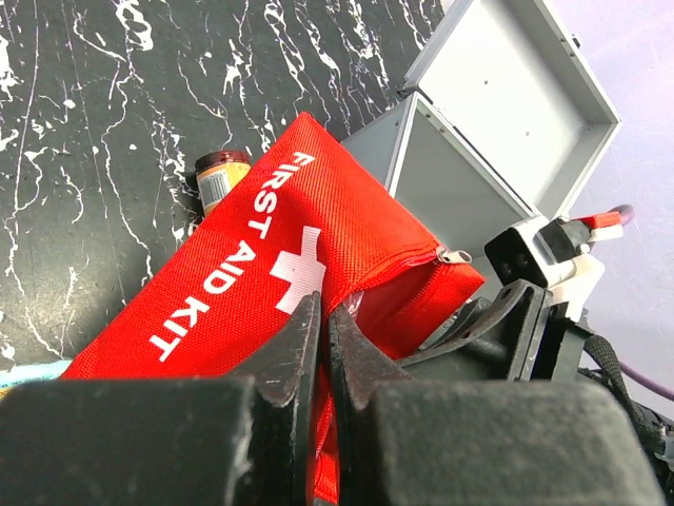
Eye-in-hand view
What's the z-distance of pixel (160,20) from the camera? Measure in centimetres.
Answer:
35.2
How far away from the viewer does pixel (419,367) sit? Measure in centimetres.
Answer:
18.4
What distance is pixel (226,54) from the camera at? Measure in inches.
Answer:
15.3
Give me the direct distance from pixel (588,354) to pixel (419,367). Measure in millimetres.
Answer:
89
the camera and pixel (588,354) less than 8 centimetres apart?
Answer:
no
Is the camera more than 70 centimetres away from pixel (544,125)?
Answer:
no
